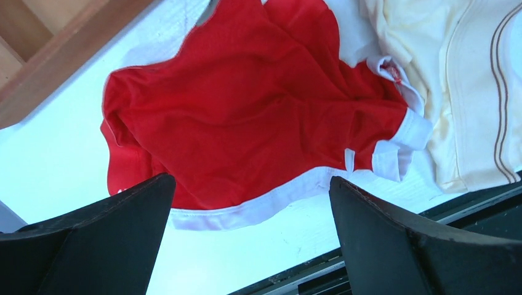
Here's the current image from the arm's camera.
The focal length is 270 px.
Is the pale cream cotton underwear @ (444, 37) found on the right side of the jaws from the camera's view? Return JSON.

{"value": true}

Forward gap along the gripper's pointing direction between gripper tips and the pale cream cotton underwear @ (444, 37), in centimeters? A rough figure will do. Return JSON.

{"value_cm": 10}

